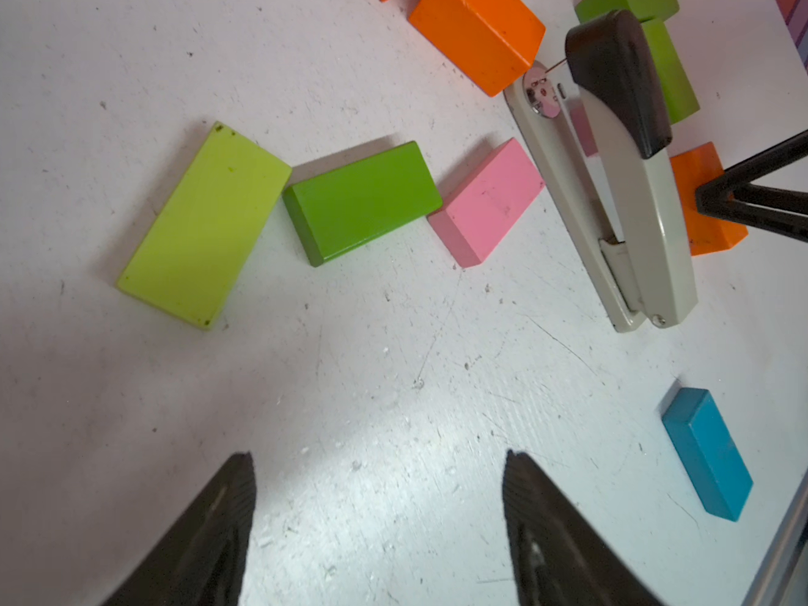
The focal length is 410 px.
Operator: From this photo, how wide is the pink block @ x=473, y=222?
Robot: 1.2in.
